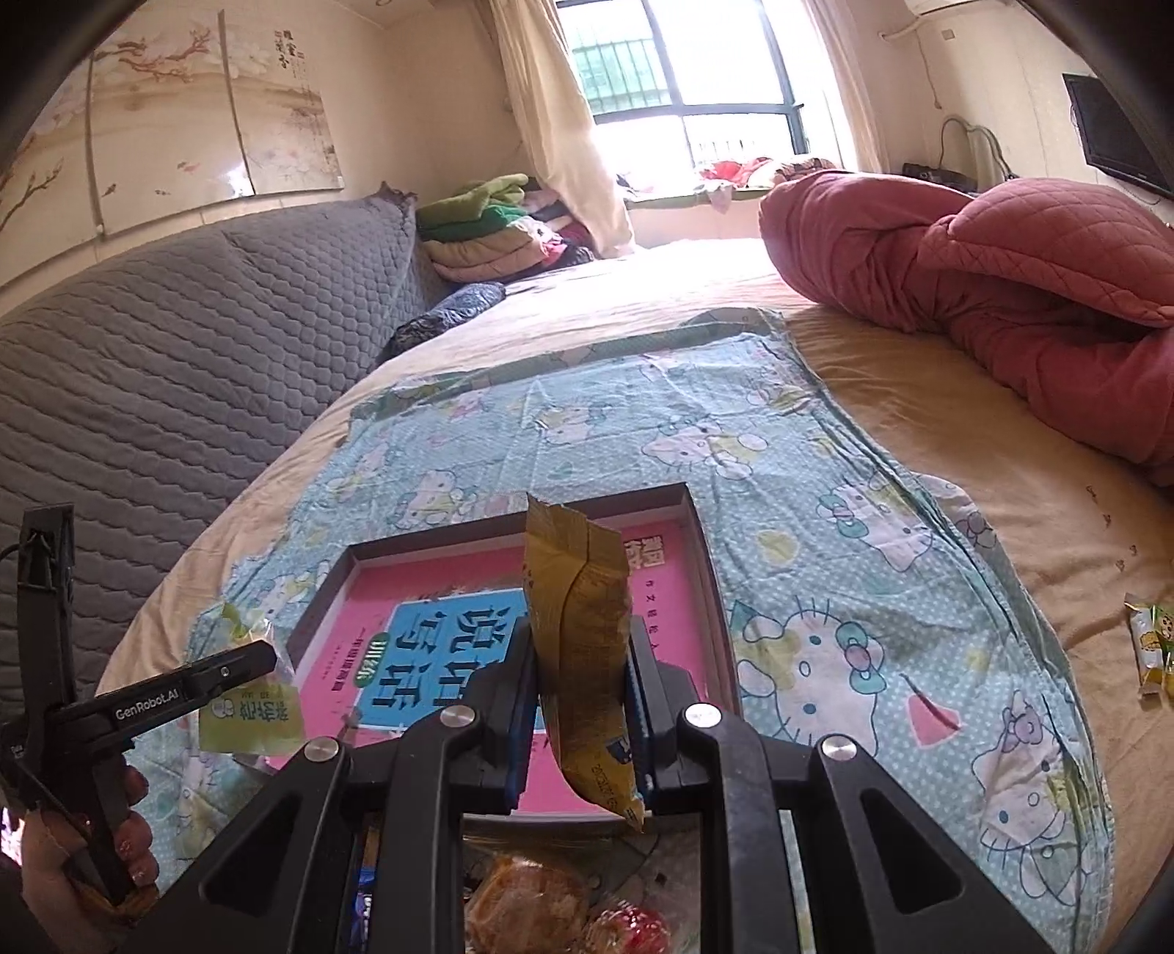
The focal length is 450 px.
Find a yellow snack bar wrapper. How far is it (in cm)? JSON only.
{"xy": [577, 561], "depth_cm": 9.5}
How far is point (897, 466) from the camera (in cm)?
30.3
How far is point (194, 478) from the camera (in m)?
0.561
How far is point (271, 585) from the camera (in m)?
0.399
